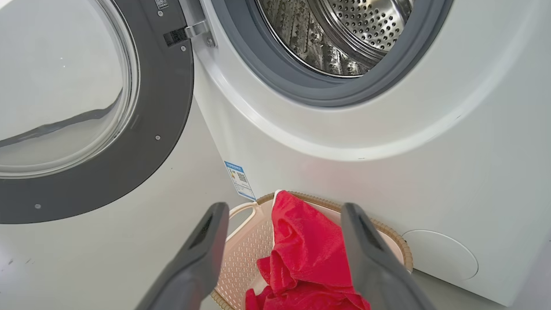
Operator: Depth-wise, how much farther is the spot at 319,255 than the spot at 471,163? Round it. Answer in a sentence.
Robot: Measured from the camera, the spot at 319,255 sits behind the spot at 471,163 by 8 cm.
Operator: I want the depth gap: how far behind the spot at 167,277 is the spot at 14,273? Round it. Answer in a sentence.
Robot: The difference in camera distance, the spot at 14,273 minus the spot at 167,277, is 70 cm.
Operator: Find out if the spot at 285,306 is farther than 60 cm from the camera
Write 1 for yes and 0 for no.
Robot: 0
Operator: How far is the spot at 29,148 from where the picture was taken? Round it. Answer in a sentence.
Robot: The distance from the camera to the spot at 29,148 comes out to 39 cm.
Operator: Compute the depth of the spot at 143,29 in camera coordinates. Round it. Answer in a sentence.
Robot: The spot at 143,29 is at a depth of 43 cm.
